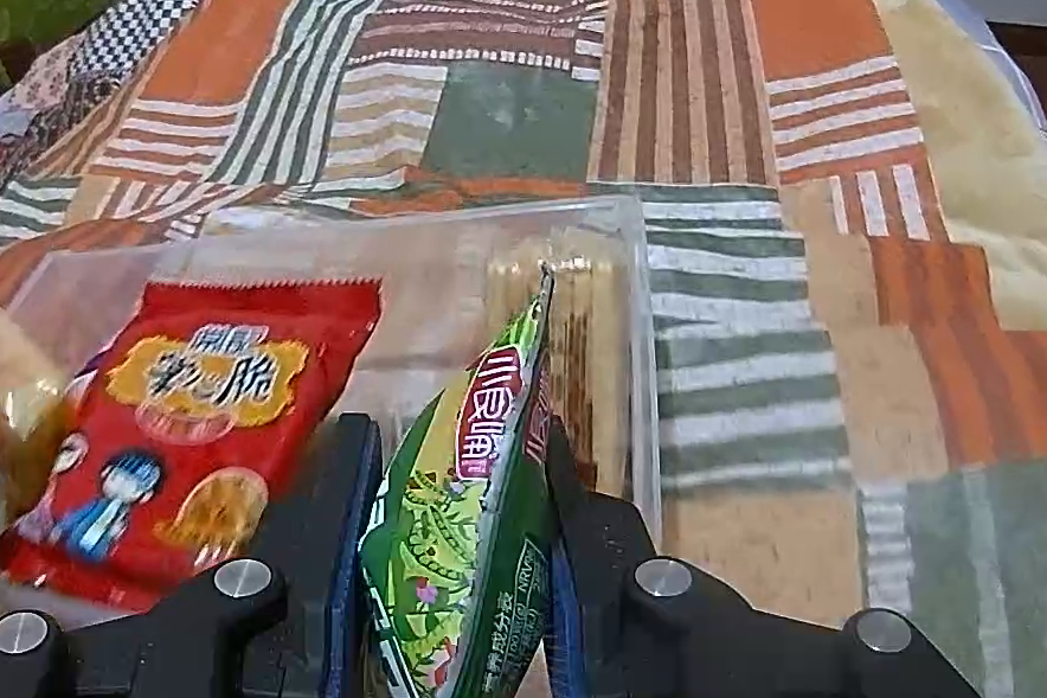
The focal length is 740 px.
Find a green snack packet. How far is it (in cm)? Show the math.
Pixel: (463, 522)
Opposite edges: (370, 523), (552, 524)
Apparent size = √((552 − 370)² + (524 − 523)²) = 182 px
Real size ≈ 2.3 cm
Depth = focal length × real size / apparent size = 740 × 2.3 / 182 = 9.4 cm
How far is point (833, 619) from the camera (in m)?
0.170
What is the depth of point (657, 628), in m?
0.072
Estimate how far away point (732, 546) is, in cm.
19.8
